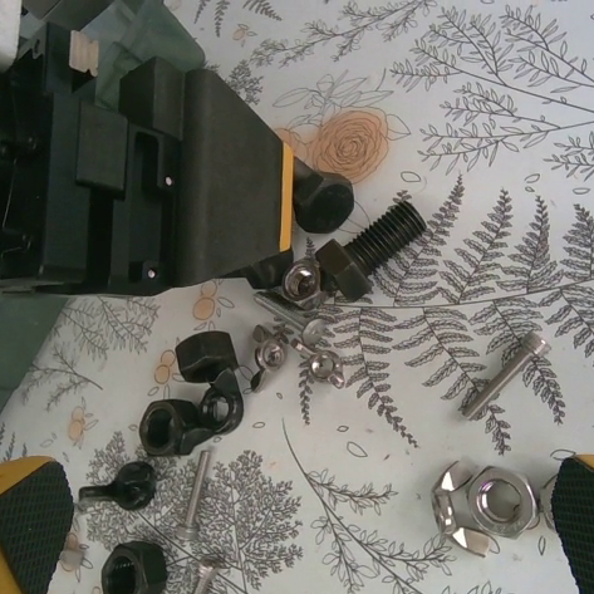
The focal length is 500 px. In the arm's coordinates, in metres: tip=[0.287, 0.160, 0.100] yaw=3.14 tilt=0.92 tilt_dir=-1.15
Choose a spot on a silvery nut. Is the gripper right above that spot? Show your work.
Silvery nut: pixel (489, 502)
Where the gripper would land: (431, 481)
Gap right in the picture ≈ 0.017 m
Gap up in the picture ≈ -0.007 m
Picture right, in the arm's axes = (cos(yaw), sin(yaw)) = (cos(3.14), sin(3.14)) = (-1.000, 0.002)
Picture up, in the arm's axes = (-sin(yaw), cos(yaw)) = (-0.002, -1.000)
Move = gap right × picture right + gap up × picture up = 0.017 × (-1.000, 0.002) + (-0.007) × (-0.002, -1.000) = (-0.017, 0.007) m
Target = tip + move = (0.287, 0.160) + (-0.017, 0.007) = (0.270, 0.167) m
Distance to move = √((-0.017)² + 0.007²) = 0.018 m
Lined up (within 0.02 m)? 0.018 < 0.02, so yes
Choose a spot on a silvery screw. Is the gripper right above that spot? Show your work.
Silvery screw: pixel (504, 376)
Where the gripper would land: (431, 481)
Gap right in the picture ≈ 0.027 m
Gap up in the picture ≈ 0.032 m
Picture right, in the arm's axes = (cos(yaw), sin(yaw)) = (cos(3.14), sin(3.14)) = (-1.000, 0.002)
Picture up, in the arm's axes = (-sin(yaw), cos(yaw)) = (-0.002, -1.000)
Move = gap right × picture right + gap up × picture up = 0.027 × (-1.000, 0.002) + 0.032 × (-0.002, -1.000) = (-0.027, -0.032) m
Target = tip + move = (0.287, 0.160) + (-0.027, -0.032) = (0.260, 0.128) m
Distance to move = √((-0.027)² + (-0.032)²) = 0.042 m
Lined up (within 0.02 m)? 0.042 ≥ 0.02, so no
